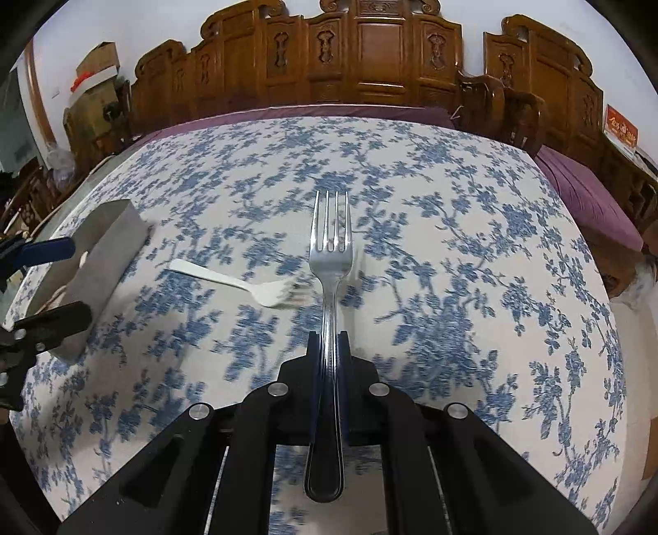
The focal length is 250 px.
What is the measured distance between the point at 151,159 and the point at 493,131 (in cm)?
83.1

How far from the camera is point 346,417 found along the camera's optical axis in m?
0.07

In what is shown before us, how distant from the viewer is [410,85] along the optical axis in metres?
0.80

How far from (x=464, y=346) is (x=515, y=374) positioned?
48 mm

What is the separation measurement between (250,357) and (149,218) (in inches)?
10.86

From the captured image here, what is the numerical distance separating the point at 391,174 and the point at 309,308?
208 millimetres

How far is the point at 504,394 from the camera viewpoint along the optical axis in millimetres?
128

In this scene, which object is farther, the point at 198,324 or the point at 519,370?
the point at 198,324

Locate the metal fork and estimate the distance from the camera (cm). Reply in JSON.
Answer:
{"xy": [331, 247], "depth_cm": 16.8}

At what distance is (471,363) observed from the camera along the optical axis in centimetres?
14.6

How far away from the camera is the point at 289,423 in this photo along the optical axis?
0.227 ft

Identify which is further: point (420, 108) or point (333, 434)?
point (420, 108)

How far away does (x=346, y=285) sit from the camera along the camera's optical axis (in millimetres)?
195

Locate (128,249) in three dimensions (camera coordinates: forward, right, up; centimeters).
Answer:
(22.8, -23.4, 3.3)

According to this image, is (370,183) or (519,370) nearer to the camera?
(519,370)

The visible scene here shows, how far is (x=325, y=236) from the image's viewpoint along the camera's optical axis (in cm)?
16.8

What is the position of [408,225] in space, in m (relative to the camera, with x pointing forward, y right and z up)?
(0.233, 0.078, 0.051)

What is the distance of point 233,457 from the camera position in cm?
4.9
